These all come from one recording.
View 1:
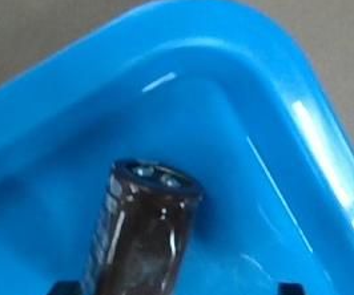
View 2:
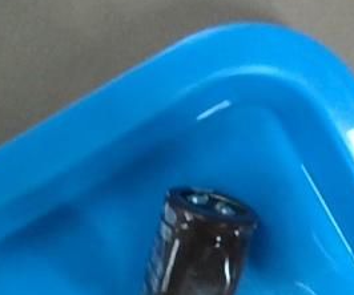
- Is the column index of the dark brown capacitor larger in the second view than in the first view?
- yes
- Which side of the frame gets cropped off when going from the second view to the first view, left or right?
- left
